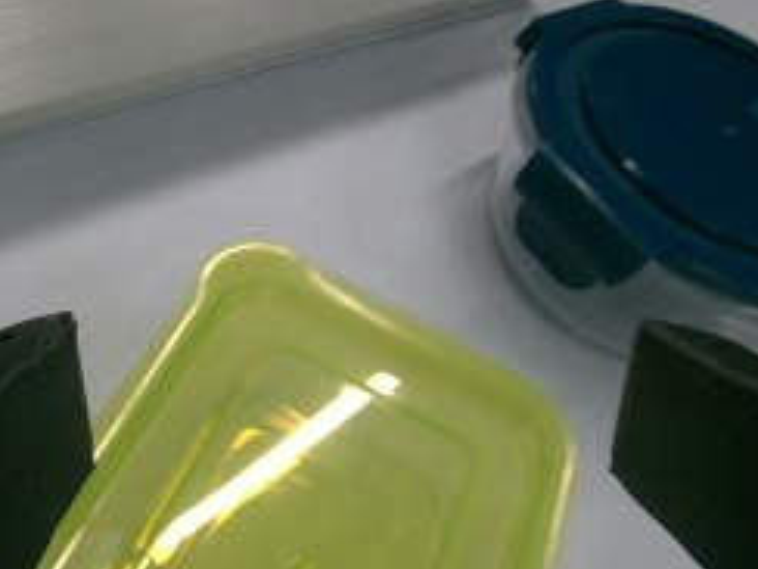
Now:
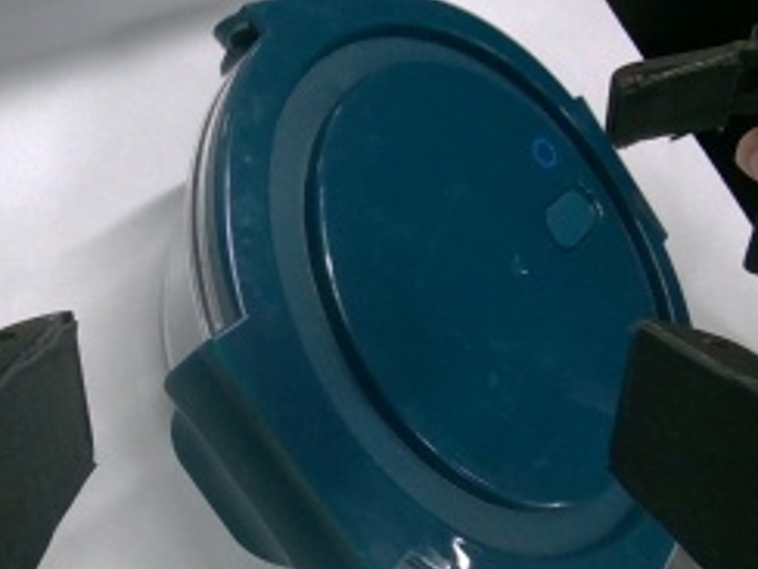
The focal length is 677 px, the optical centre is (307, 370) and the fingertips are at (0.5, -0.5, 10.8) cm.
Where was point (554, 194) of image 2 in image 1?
[755, 97]
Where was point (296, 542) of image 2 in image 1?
[595, 256]
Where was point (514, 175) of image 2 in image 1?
[721, 90]
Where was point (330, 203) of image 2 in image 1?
[597, 98]
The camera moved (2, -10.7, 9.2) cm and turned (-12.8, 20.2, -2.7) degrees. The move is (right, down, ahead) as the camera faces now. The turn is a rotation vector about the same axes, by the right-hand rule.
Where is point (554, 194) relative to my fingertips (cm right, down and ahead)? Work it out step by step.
Match in image 1: (755, 97)
Lens distortion: small
Corrected for the turn = (755, 97) rotated by (12.8, -20.2, 2.7) degrees = (510, -22)
Shift in y = -22 − 194 = -216 px
Pixels from centre = -22 − 370 = -392 px
Depth = (focal length × move down − pixels from centre × move ahead) / shift = (677 × (-10.7) − (-392) × 9.2) / (-216) = (-7243.9 − (-3606.4)) / (-216) = -3637.5 / (-216) = 16.8 cm
Right of the camera = (x − centre x) × depth / focal length = (554 − 307) × 16.8 / 677 = 6.1 cm
Down from the camera = (y − centre y) × depth / focal length = (194 − 370) × 16.8 / 677 = -4.4 cm
From the fingertips = (right, down, depth) − fingertips = (6.1, -4.4, 16.8) − (0.5, -0.5, 10.8) = (5.6, -3.9, 6.0) cm
Between the fingers? no
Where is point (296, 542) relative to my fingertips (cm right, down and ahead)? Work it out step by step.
Match in image 1: (595, 256)
Lens distortion: small
Corrected for the turn = (595, 256) rotated by (12.8, -20.2, 2.7) degrees = (357, 115)
Shift in y = 115 − 542 = -427 px
Pixels from centre = 115 − 370 = -255 px
Depth = (focal length × move down − pixels from centre × move ahead) / shift = (677 × (-10.7) − (-255) × 9.2) / (-427) = (-7243.9 − (-2346)) / (-427) = -4897.9 / (-427) = 11.5 cm
Right of the camera = (x − centre x) × depth / focal length = (296 − 307) × 11.5 / 677 = -0.2 cm
Down from the camera = (y − centre y) × depth / focal length = (542 − 370) × 11.5 / 677 = 2.9 cm
From the fingertips = (right, down, depth) − fingertips = (-0.2, 2.9, 11.5) − (0.5, -0.5, 10.8) = (-0.7, 3.4, 0.7) cm
Between the fingers? no
